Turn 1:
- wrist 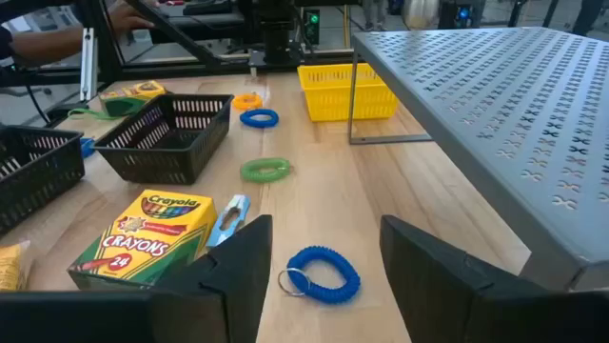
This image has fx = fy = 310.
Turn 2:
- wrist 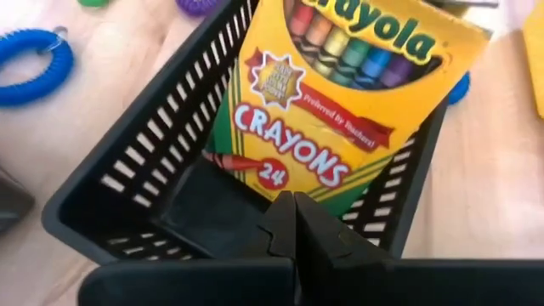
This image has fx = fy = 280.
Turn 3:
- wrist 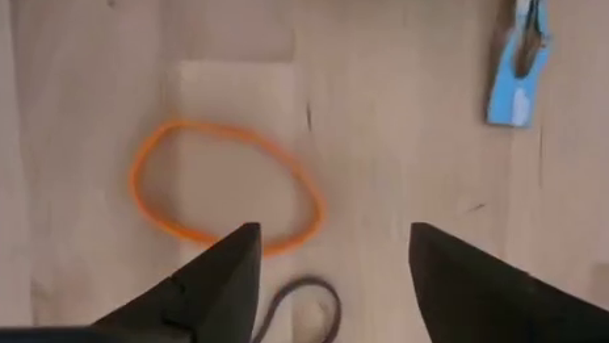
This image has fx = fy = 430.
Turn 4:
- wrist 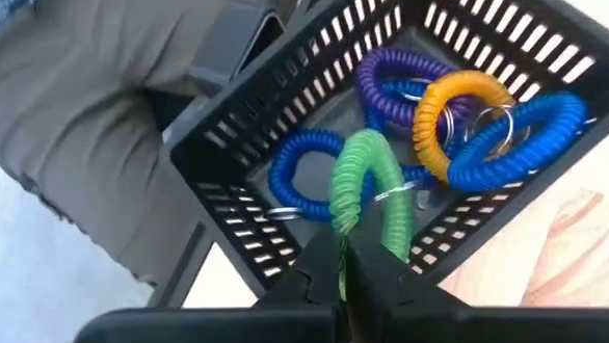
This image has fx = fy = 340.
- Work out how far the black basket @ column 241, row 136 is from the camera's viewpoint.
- From the look of it, the black basket @ column 241, row 136 is 174 mm from the camera.
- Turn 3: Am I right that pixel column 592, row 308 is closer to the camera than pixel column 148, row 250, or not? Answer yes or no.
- Yes
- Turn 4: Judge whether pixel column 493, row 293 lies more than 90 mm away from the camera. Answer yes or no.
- Yes
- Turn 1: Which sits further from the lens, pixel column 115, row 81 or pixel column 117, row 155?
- Given pixel column 117, row 155 and pixel column 115, row 81, the farther one from the lens is pixel column 115, row 81.
